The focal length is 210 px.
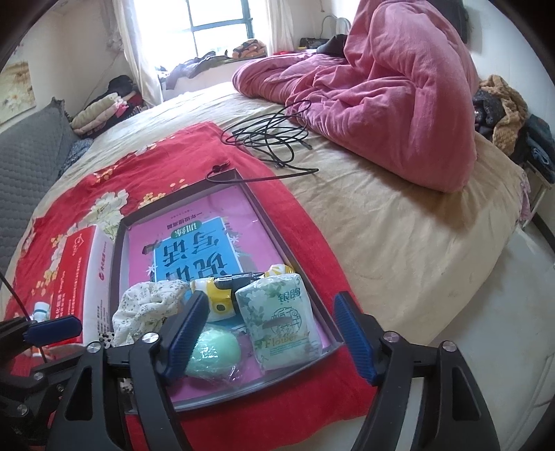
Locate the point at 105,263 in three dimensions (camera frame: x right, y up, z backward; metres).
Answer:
(-0.228, -0.035, -0.224)

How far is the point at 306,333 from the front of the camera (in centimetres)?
15.8

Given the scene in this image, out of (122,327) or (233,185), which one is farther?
(233,185)

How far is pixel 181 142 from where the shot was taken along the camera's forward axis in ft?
1.799

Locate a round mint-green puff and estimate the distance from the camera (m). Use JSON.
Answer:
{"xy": [213, 352], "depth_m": 0.154}

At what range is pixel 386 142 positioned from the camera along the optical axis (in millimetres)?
296

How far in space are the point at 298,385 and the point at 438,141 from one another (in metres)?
0.342

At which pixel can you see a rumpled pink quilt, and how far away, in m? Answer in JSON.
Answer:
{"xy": [392, 100], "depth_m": 0.253}

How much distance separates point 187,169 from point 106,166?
0.508 metres

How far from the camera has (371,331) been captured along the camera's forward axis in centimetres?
7.8

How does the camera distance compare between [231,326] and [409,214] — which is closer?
[231,326]

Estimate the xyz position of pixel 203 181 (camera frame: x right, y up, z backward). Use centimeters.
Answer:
(-11.7, 9.3, -33.6)

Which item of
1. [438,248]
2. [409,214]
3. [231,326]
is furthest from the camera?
[409,214]

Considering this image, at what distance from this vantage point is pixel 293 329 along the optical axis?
158 mm

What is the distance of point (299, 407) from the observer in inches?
5.86

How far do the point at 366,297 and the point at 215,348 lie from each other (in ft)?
0.531

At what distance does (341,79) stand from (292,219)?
43.3cm

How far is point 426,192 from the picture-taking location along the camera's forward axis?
305 millimetres

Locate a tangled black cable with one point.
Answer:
[274,138]

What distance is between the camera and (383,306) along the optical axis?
202 mm

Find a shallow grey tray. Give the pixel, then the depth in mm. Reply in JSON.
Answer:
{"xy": [261, 213], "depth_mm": 287}

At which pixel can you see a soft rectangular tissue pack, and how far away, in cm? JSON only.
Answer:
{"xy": [281, 324], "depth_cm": 15.8}
